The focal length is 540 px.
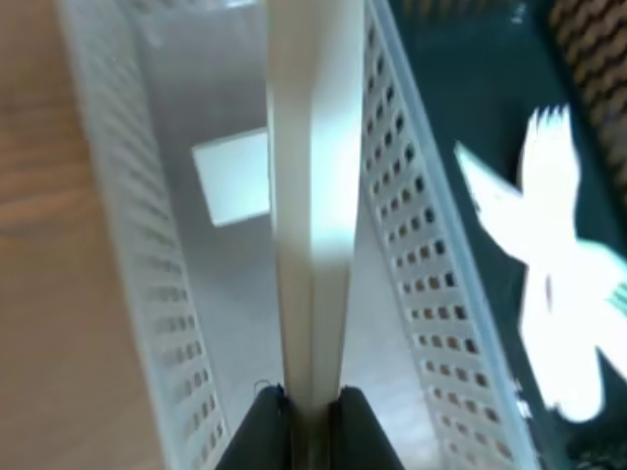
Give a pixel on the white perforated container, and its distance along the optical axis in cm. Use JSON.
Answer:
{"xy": [146, 259], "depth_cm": 21.1}

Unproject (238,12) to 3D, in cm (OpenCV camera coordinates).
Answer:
(-4.3, -12.8, 30.5)

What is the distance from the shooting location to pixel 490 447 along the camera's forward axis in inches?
8.57

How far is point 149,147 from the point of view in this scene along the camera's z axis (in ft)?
0.888

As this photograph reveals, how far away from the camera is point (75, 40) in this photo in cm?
20.6

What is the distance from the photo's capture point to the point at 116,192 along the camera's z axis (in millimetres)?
200

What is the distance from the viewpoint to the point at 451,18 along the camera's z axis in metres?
0.307

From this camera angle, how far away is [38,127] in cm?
28.8

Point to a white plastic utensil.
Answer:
(315, 177)

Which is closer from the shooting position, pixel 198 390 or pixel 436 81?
pixel 198 390

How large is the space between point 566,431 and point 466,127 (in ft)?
0.557

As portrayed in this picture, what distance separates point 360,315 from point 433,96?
130 mm

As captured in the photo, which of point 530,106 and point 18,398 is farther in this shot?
point 530,106

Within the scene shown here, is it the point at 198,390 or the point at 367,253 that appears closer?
the point at 198,390

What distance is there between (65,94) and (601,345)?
31.9 cm

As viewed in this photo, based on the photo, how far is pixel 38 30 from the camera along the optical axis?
296 millimetres

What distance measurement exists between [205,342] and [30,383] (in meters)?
0.091

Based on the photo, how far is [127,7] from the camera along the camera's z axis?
11.24 inches

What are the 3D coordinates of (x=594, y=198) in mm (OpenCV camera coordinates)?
(156, -20, 299)
